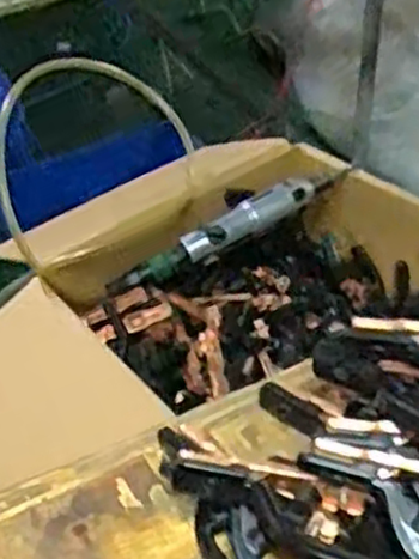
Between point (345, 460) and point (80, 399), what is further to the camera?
point (80, 399)

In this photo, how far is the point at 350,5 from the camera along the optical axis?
1.882 metres

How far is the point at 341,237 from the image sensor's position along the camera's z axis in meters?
0.963

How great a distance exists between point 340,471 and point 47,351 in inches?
17.55

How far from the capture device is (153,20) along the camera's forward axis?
2341 mm

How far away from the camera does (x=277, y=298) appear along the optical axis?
0.903 metres

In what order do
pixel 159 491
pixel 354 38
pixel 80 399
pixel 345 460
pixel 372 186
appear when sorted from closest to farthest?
pixel 345 460 → pixel 159 491 → pixel 80 399 → pixel 372 186 → pixel 354 38

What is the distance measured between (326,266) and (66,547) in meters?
0.576

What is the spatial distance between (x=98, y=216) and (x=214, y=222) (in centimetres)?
21.7

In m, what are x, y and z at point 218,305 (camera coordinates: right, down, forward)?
(0.009, 0.029, 0.896)

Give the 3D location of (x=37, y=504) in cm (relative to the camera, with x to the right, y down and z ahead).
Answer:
(-10.4, 13.6, 49.9)

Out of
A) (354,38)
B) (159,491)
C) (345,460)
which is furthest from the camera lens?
(354,38)

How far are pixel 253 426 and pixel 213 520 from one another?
0.083 m

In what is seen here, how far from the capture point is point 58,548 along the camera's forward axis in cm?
47.9

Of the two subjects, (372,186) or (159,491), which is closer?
(159,491)

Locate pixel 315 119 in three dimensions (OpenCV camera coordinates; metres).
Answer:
(0.249, -0.377, 2.074)

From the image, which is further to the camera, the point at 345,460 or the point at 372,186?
the point at 372,186

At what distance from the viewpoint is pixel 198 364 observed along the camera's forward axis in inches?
33.88

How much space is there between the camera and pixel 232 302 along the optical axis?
2.941 feet

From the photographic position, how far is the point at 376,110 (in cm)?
190.1

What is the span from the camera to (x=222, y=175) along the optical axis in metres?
0.947

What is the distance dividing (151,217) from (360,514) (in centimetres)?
49.6

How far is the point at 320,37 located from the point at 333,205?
1141mm
